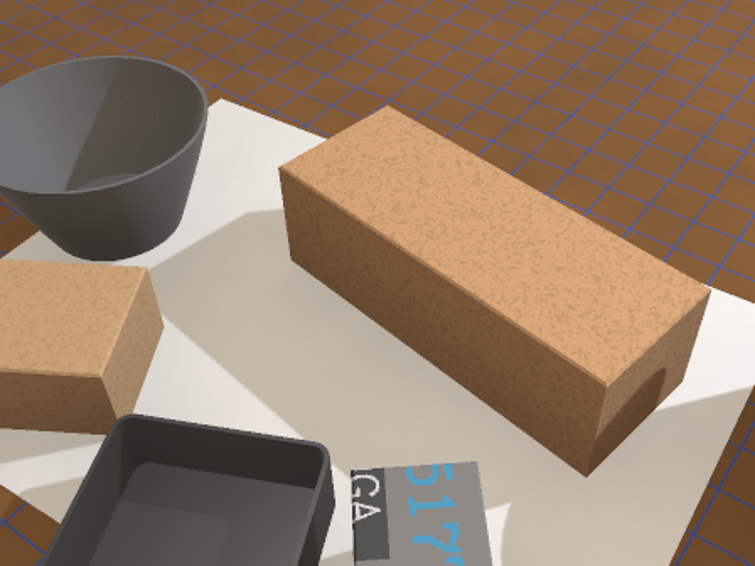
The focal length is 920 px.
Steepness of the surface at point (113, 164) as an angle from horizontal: 67 deg
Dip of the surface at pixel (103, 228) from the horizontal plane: 69 deg
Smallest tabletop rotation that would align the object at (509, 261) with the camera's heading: 42 deg
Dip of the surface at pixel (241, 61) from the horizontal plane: 0 deg
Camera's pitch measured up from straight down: 46 deg
